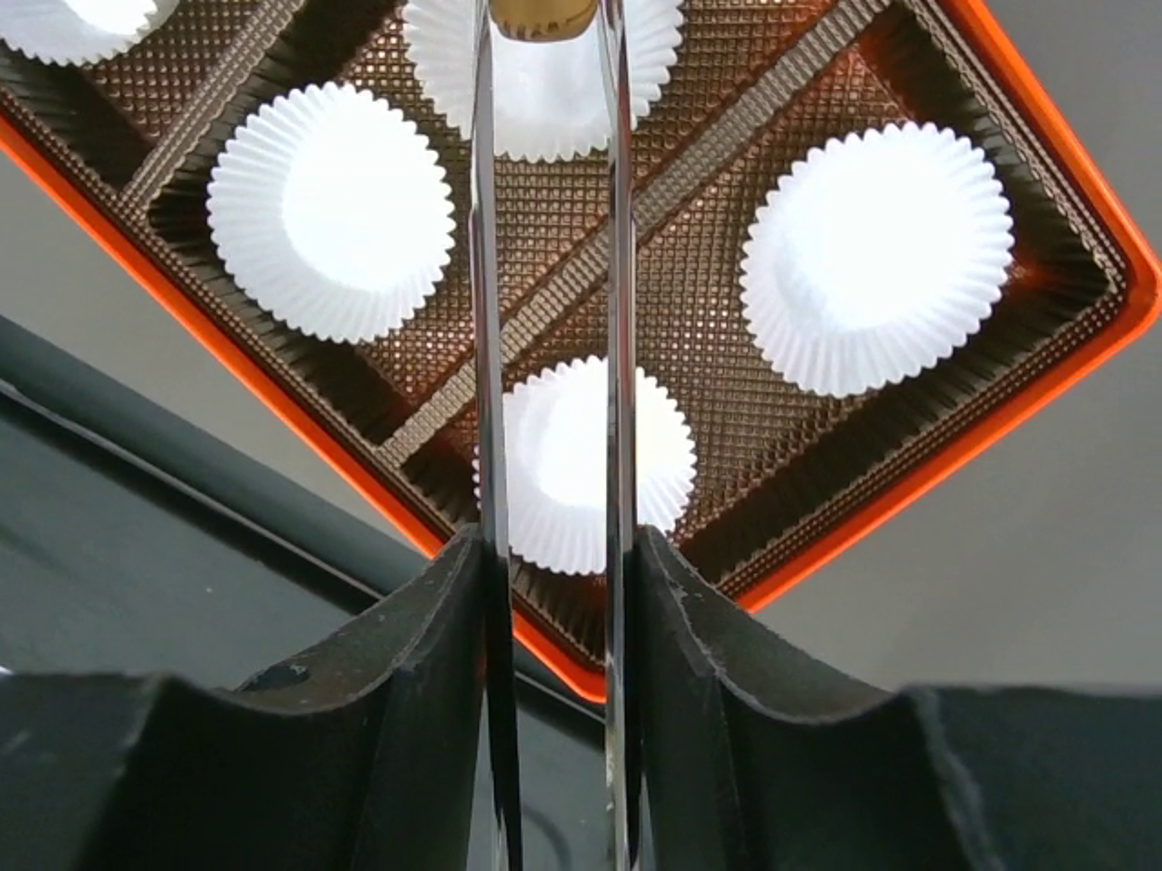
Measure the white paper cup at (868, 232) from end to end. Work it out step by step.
True size ≈ 7.0 cm
Edges: (842, 140), (909, 374)
Apparent size = √((909 − 842)² + (374 − 140)²) = 243 px
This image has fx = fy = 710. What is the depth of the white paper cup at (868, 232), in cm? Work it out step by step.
Depth = focal length × true size ÷ apparent size = 710 × 7.0 ÷ 243 = 20.5 cm
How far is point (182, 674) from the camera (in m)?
0.311
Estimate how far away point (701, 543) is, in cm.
25.1
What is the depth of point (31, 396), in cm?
28.9
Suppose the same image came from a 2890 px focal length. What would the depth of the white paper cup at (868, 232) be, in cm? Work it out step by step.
Depth = focal length × true size ÷ apparent size = 2890 × 7.0 ÷ 243 = 83.3 cm
